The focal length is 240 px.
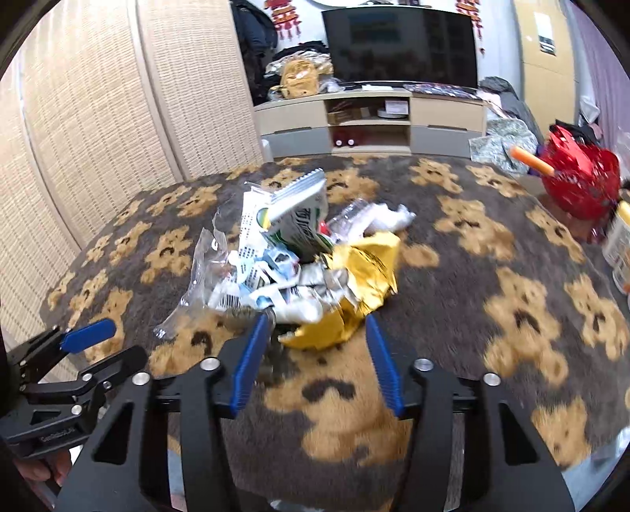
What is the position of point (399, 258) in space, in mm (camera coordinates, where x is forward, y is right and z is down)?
(240, 88, 0)

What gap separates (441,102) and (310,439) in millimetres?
1533

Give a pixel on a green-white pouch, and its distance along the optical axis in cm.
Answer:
[299, 220], 17.5 cm

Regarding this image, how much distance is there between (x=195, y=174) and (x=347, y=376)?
2.825 ft

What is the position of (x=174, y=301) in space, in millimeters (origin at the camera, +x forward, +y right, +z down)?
(248, -165, 50)

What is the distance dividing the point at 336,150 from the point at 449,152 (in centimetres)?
72.7

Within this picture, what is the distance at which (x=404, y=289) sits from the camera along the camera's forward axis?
21.2 cm

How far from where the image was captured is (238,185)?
457 millimetres

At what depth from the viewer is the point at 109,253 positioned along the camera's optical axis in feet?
1.24

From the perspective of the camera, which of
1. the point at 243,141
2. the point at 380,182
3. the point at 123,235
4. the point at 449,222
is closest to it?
the point at 449,222

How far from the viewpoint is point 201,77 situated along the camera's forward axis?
0.65 m

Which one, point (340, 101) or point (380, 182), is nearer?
point (380, 182)

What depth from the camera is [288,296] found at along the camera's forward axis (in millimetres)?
165

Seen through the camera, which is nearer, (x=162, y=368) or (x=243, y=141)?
(x=162, y=368)

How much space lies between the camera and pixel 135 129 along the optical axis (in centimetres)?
53.6

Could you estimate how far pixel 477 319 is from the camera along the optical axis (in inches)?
6.71

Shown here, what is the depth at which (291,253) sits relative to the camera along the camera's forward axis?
0.18m

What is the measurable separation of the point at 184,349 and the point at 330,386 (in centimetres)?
14.2

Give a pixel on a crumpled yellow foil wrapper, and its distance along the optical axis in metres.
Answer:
(354,284), 0.170 metres

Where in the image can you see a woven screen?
[98, 117]
